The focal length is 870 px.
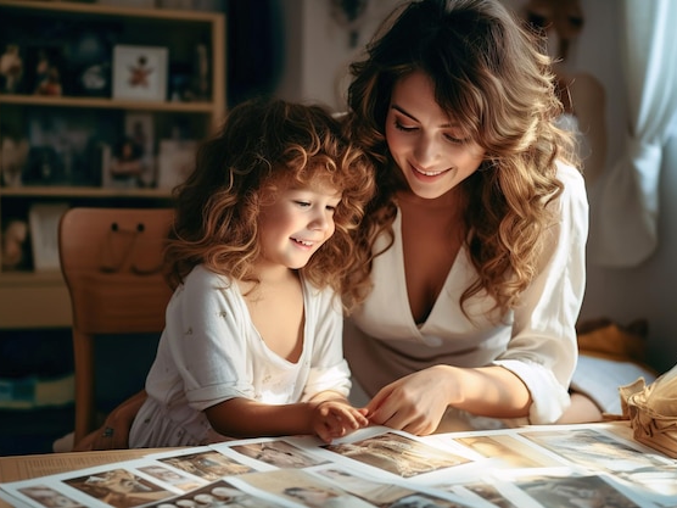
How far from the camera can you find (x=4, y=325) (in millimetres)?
3116

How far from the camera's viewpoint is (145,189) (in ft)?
11.5

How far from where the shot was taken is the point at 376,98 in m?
1.49

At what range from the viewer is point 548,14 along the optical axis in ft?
10.5

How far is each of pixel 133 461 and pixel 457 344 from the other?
81 centimetres

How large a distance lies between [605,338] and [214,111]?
5.75 ft

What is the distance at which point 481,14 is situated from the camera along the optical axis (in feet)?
4.59

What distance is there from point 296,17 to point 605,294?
165 centimetres

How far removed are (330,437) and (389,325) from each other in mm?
559

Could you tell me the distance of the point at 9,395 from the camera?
3257 millimetres

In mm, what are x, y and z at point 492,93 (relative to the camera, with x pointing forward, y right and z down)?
(1364, 243, -253)

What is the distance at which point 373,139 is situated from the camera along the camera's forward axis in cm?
149

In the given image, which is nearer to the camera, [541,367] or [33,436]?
[541,367]

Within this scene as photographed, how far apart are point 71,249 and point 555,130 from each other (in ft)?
3.26

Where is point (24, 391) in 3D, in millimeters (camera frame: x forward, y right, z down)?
(3264, -1178, 517)

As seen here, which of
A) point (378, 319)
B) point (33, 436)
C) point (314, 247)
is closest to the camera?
point (314, 247)

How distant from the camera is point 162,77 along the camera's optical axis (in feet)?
11.6

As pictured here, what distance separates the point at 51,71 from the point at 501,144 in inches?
98.7

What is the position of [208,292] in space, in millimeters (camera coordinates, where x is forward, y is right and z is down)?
(1364, -204, 61)

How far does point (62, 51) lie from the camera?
11.5 feet

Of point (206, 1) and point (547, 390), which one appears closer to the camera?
point (547, 390)

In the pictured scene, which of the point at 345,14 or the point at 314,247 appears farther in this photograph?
the point at 345,14

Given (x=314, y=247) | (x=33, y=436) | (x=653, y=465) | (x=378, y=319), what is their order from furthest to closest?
(x=33, y=436) → (x=378, y=319) → (x=314, y=247) → (x=653, y=465)
